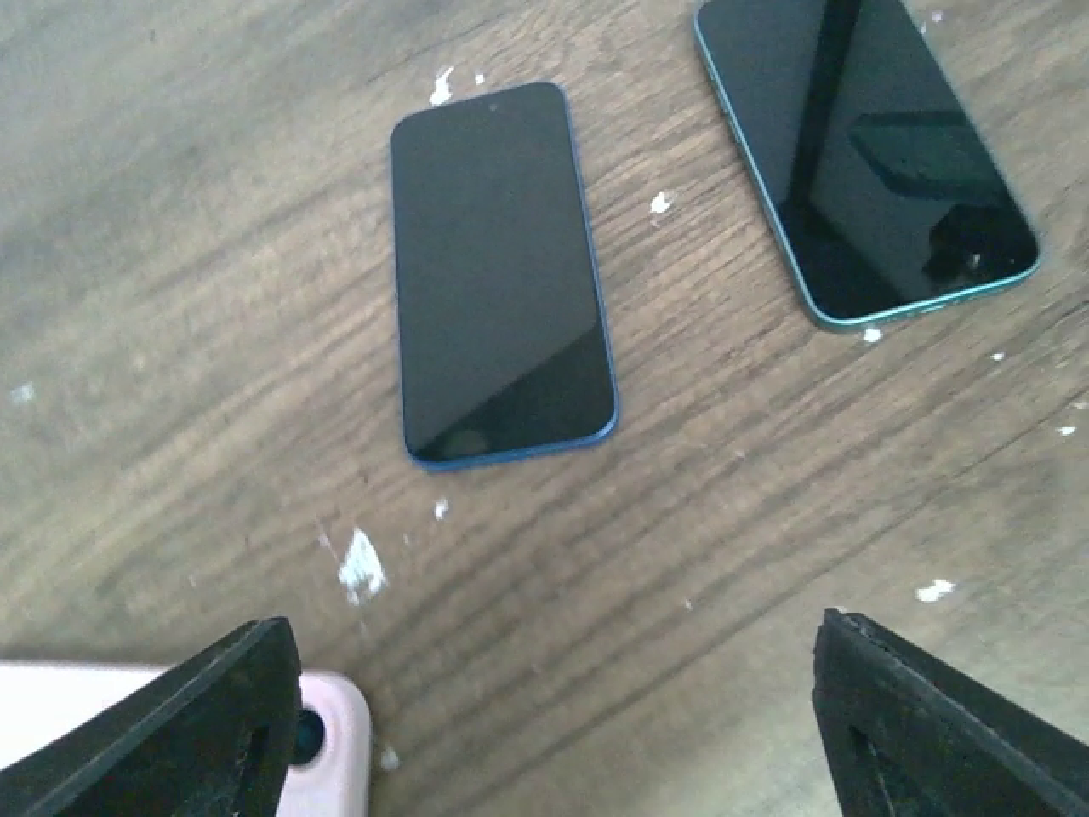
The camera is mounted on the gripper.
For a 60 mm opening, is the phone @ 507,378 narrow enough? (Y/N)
N.
